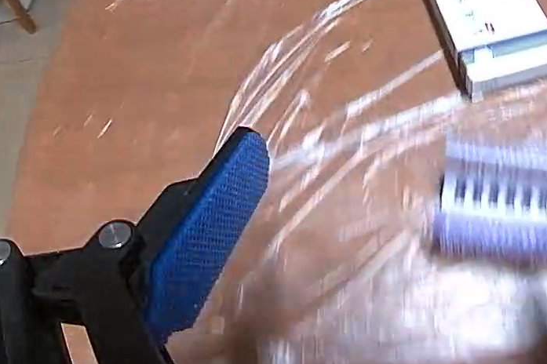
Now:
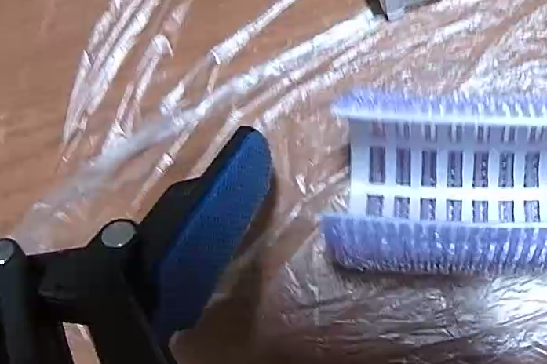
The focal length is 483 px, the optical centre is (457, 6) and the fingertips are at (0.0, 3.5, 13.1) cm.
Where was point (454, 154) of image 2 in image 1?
[510, 186]
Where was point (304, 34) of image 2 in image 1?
[413, 103]
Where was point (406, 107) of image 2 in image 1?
[484, 152]
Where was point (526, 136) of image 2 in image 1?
out of view
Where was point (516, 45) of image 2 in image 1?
out of view
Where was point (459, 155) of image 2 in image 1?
[514, 188]
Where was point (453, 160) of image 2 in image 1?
[509, 190]
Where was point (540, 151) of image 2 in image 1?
out of view
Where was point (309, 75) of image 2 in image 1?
[416, 130]
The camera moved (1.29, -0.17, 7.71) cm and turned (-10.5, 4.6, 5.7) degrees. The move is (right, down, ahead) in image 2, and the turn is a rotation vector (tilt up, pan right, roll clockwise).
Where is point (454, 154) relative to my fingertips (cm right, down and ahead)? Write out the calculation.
Same point in image 1: (510, 186)
Lens distortion: too large to triangulate
Depth ≈ 12.5 cm
Right of the camera = (x - centre x) * depth / focal length = (454 - 457) * 12.5 / 483 = -0.1 cm
Down from the camera = (y - centre y) * depth / focal length = (154 - 6) * 12.5 / 483 = 3.8 cm
Offset = (right, down, depth) - fingertips = (-0.1, 3.8, 12.5) - (0.0, 3.5, 13.1) = (-0.1, 0.3, -0.6) cm
Between the fingers? yes
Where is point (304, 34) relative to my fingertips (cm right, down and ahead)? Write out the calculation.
Same point in image 1: (413, 103)
Lens distortion: small
Without the rotation = (413, 103) rotated by (10.5, -4.6, -5.7) degrees = (380, 20)
Disparity in x = 380 - 304 = 76 px
Pixels from centre = 380 - 457 = -77 px
Depth = (focal length * move right - pixels from centre * move ahead) / disparity = (483 * 1.29 - (-77) * 7.71) / 76 = (623.07 - (-593.67)) / 76 = 1216.74 / 76 = 16.0 cm
Right of the camera ≈ -5.3 cm
Down from the camera ≈ 1.0 cm
Offset = (right, down, depth) - fingertips = (-5.3, 1.0, 16.0) - (0.0, 3.5, 13.1) = (-5.3, -2.5, 2.9) cm
Between the fingers? no
